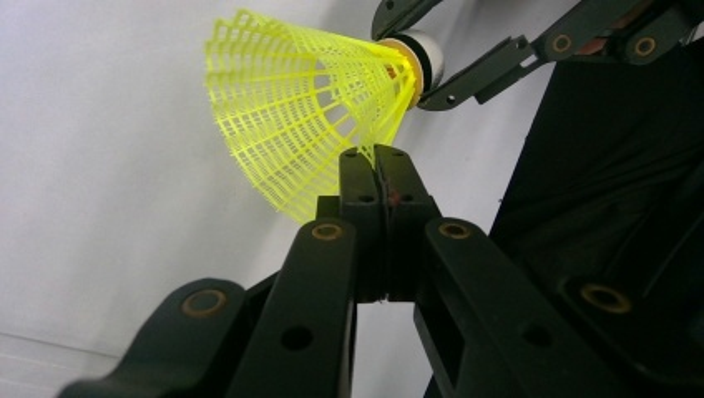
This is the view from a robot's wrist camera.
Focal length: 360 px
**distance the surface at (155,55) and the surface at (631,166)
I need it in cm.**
about 31.5 cm

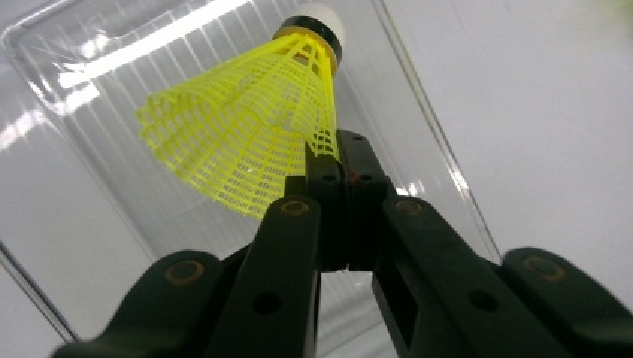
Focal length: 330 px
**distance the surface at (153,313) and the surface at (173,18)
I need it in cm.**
about 16.7 cm

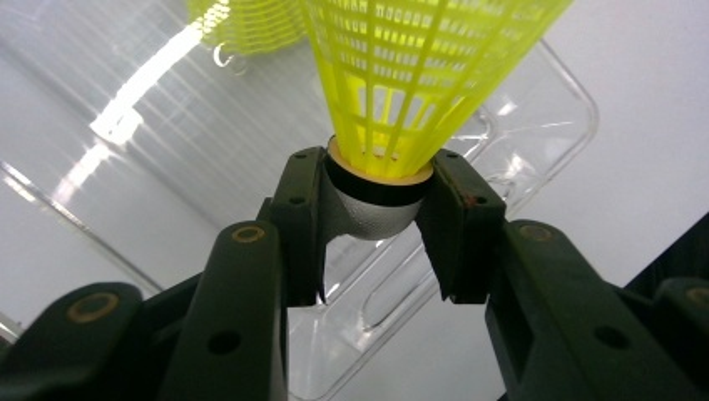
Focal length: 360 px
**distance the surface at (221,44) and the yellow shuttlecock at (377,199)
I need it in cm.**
about 13.8 cm

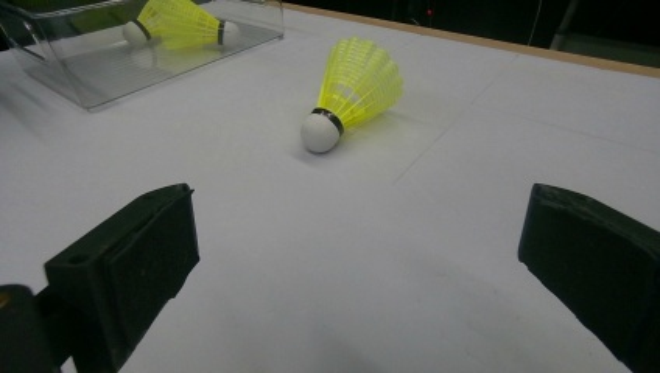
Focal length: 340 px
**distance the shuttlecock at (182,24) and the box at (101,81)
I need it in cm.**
about 9.2 cm

